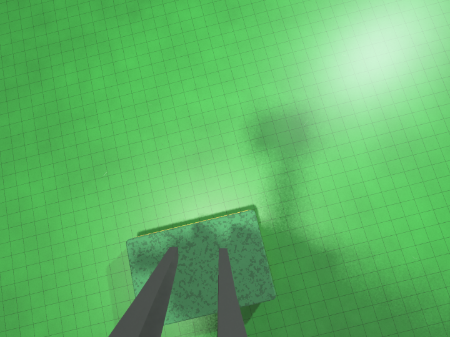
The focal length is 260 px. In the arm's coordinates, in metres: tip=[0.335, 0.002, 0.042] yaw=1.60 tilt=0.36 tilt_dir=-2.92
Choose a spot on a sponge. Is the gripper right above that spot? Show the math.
Sponge: pixel (204, 263)
Going straight down, the gripper lands at: (208, 241)
Offset right in the picture ≈ -0.003 m
Offset up in the picture ≈ -0.016 m
Picture right, in the arm's axes = (cos(yaw), sin(yaw)) = (cos(1.60), sin(1.60)) = (-0.029, 1.000)
Picture up, in the arm's axes = (-sin(yaw), cos(yaw)) = (-1.000, -0.029)
Move = offset right * picture right + offset up * picture up = -0.003 * (-0.029, 1.000) + (-0.016) * (-1.000, -0.029) = (0.016, -0.003) m
Goal = tip + move = (0.335, 0.002) + (0.016, -0.003) = (0.351, -0.001) m
Distance to move = sqrt(0.016^2 + (-0.003)^2) = 0.016 m
Lined up (within 0.02 m)? 0.016 < 0.02, so yes
